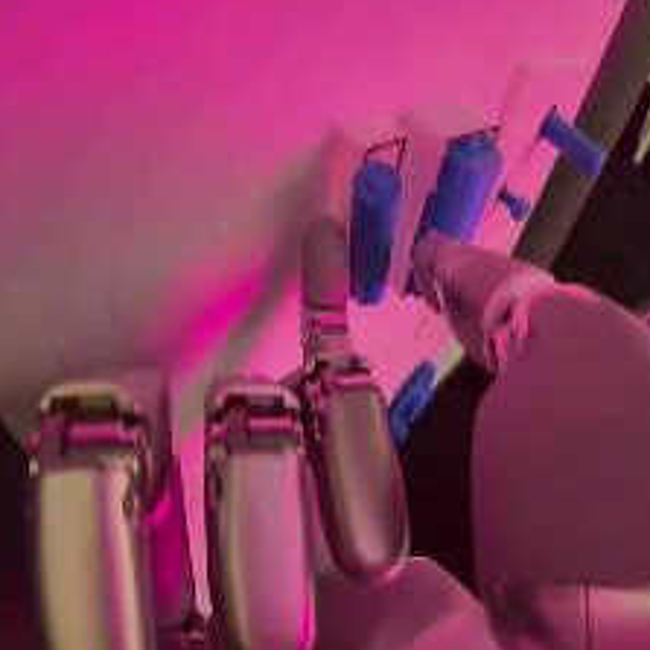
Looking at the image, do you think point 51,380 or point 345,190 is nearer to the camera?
point 51,380

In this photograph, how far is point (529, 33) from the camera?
14.8cm

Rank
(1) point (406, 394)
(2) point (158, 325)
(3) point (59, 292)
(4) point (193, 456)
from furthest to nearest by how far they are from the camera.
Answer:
(1) point (406, 394)
(4) point (193, 456)
(2) point (158, 325)
(3) point (59, 292)

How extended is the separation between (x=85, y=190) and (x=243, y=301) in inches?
2.45

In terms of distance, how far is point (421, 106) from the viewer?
5.21 inches

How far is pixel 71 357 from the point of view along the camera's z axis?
0.093 metres

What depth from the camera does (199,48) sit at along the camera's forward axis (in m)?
0.075

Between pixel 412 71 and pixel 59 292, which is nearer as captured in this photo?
pixel 59 292

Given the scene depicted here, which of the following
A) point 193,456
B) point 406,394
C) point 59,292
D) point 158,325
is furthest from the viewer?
point 406,394

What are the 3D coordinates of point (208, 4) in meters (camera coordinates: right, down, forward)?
(-0.026, -0.052, 0.070)

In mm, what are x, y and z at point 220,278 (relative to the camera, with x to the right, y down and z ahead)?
(-32, -11, 117)

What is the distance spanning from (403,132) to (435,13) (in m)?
0.035

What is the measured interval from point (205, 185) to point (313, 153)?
34 millimetres

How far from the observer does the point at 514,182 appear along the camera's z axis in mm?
233

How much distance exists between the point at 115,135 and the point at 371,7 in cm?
7.0

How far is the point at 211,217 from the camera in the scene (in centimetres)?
10.3

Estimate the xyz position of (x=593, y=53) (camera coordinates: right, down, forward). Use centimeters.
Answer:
(18.7, -16.3, 21.7)

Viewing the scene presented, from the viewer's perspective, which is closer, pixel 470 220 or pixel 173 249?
pixel 173 249

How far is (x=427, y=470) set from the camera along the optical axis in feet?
1.745

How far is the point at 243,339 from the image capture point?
14.1cm

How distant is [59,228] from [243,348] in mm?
78

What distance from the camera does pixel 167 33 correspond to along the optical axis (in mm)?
69
